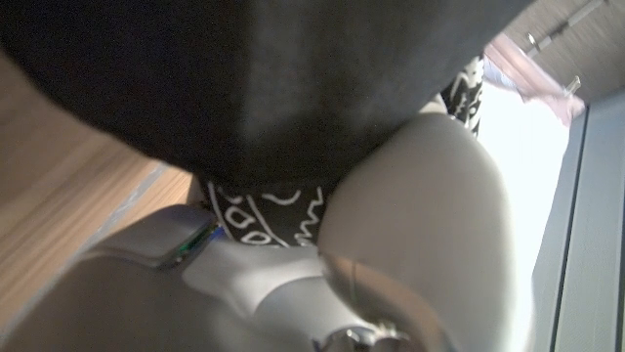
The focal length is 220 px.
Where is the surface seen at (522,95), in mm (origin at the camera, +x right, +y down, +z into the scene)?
(690, -273, 728)

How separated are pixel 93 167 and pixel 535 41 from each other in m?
2.10

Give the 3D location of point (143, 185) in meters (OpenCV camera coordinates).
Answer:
(-0.155, 0.001, 0.194)

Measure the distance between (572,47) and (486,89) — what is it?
1294 millimetres

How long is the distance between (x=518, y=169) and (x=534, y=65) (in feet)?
1.51

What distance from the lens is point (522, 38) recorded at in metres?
1.37

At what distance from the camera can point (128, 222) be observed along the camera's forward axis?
0.684 feet

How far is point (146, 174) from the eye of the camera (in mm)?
189

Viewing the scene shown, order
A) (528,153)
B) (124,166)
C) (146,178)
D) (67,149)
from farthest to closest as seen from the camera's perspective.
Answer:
(528,153), (146,178), (124,166), (67,149)

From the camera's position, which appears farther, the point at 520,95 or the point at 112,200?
the point at 520,95

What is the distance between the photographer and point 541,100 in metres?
0.72

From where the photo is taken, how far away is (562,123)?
2.479ft

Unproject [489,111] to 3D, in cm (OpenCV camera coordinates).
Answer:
(51.0, -19.5, 64.1)

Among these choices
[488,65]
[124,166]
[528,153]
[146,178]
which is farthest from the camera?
[488,65]

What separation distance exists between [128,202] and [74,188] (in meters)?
0.06

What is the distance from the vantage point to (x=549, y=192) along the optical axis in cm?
70.8

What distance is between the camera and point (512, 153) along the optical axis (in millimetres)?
645

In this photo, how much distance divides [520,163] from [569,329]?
96.1cm

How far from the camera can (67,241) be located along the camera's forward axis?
15.5cm

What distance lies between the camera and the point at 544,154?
27.74 inches

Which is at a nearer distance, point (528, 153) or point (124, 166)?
point (124, 166)

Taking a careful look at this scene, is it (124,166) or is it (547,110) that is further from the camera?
(547,110)

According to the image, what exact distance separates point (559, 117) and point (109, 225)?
1.19 meters
